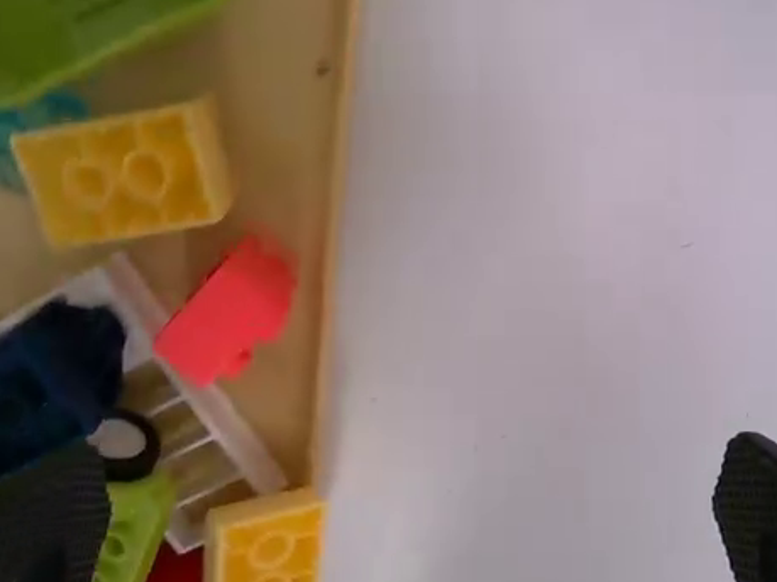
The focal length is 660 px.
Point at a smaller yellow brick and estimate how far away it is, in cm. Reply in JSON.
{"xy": [264, 560], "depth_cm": 19.7}
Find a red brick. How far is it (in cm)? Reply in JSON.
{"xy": [231, 310], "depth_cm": 17.4}
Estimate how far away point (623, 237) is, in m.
0.20
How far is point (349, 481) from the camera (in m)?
0.23
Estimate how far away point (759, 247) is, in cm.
20.2
